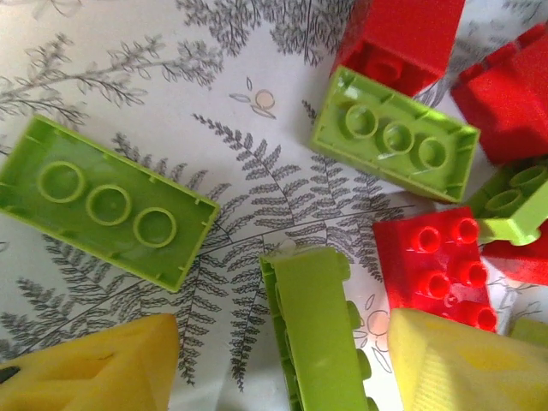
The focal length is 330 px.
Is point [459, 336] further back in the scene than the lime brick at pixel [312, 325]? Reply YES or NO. NO.
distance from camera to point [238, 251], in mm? Roughly 125 mm.
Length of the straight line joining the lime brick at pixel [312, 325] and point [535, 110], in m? Approximately 0.110 m.
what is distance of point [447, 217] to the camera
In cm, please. 12.1 cm, roughly.
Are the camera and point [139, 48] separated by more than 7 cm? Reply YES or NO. YES.
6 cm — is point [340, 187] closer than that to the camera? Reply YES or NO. NO.
